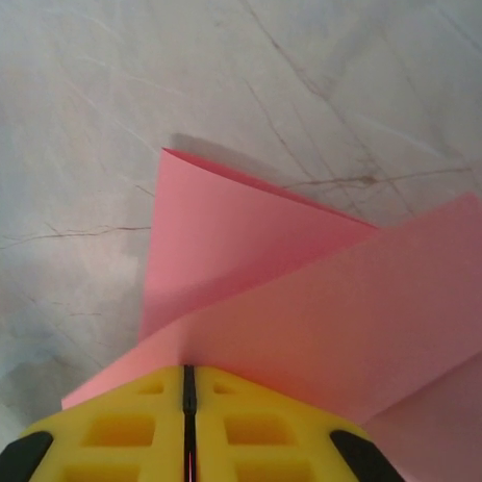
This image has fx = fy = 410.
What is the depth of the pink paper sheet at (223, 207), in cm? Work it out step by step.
Actual size ≈ 3.0 cm
Edges: (201, 158), (258, 284)
Size in the image = √((258 - 201)² + (284 - 158)²) = 138 px
Depth = focal length · actual size / size in the image = 410 · 3.0 / 138 = 8.9 cm
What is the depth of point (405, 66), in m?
0.061
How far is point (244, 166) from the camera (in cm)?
8.3
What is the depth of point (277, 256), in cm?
8.3
